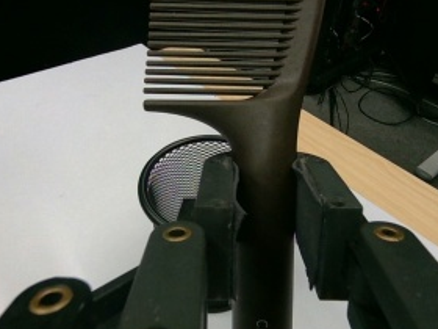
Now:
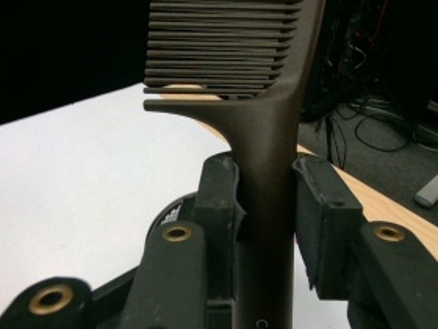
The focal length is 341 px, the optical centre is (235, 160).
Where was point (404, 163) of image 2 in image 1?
[406, 137]
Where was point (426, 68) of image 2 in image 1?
[434, 39]
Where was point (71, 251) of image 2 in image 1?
[69, 201]
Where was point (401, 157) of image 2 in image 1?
[404, 131]
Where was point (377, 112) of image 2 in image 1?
[382, 85]
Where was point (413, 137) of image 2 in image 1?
[417, 111]
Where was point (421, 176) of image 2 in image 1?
[423, 149]
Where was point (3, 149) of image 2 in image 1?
[2, 105]
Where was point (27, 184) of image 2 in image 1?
[26, 138]
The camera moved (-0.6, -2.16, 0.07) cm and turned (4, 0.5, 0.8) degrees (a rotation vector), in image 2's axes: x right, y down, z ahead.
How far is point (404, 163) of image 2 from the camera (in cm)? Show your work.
Same point in image 1: (406, 137)
Lens distortion: small
With the camera's turn undone = (406, 137) rotated by (-4, -0.5, -0.8) degrees = (402, 159)
Parallax in y = 159 - 163 = -4 px, too small to triangulate
Estimated depth ≈ 146.5 cm
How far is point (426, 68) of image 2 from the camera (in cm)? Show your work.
Same point in image 1: (434, 39)
Lens distortion: small
With the camera's turn undone = (434, 39) rotated by (-4, -0.5, -0.8) degrees = (424, 63)
Parallax in y = 63 - 68 = -5 px, too small to triangulate
Estimated depth ≈ 141.7 cm
